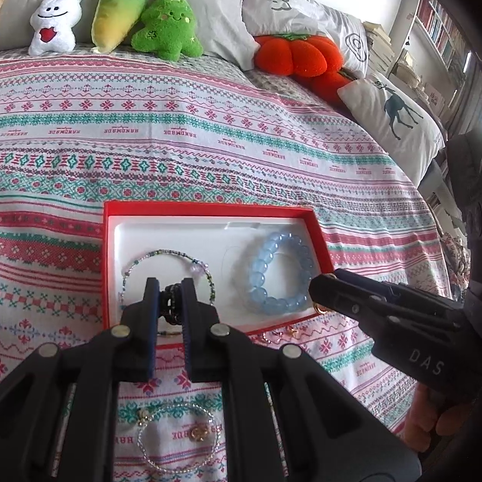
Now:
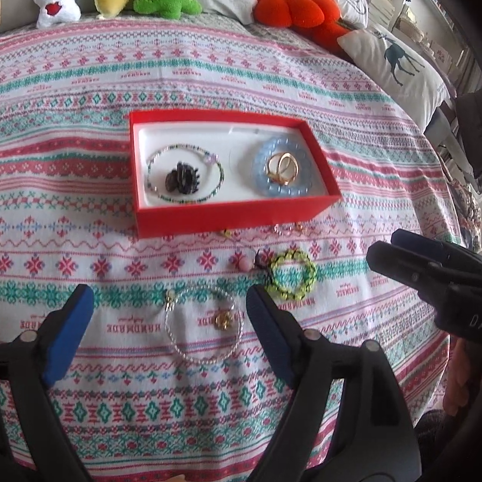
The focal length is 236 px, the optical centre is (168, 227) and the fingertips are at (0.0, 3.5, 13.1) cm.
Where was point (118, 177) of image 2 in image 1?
[89, 270]
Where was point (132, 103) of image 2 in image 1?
[112, 172]
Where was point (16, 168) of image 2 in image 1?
out of view
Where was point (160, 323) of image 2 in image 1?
[133, 437]
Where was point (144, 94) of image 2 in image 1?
[127, 162]
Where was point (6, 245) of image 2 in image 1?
out of view
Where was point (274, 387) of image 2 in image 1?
out of view
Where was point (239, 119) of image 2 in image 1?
[237, 212]
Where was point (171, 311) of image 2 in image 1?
[144, 429]
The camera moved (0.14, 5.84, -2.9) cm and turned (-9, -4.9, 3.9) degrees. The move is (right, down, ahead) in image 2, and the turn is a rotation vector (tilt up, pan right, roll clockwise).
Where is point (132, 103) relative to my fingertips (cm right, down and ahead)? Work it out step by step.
Match in image 1: (112, 172)
Lens distortion: too large to triangulate
Depth ≈ 23.9 cm
Right of the camera ≈ -4.1 cm
Down from the camera ≈ -14.1 cm
Offset = (right, down, depth) - fingertips = (-4.1, -14.1, 23.9) - (0.0, 3.5, 13.1) = (-4.1, -17.6, 10.8) cm
Between the fingers? no
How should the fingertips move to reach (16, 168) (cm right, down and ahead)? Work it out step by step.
Match in image 1: out of view, so can't triangulate
Depth ≈ 19.4 cm
Right of the camera ≈ -15.2 cm
Down from the camera ≈ -5.9 cm
Offset = (right, down, depth) - fingertips = (-15.2, -5.9, 19.4) - (0.0, 3.5, 13.1) = (-15.2, -9.4, 6.3) cm
Between the fingers? no
